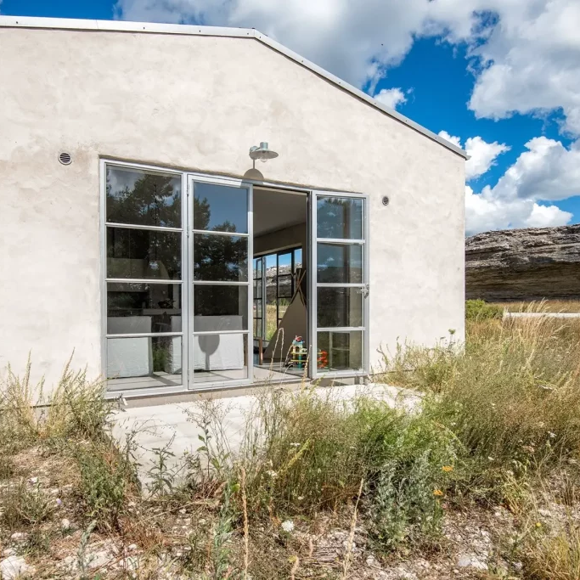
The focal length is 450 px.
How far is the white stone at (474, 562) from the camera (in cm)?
199.2
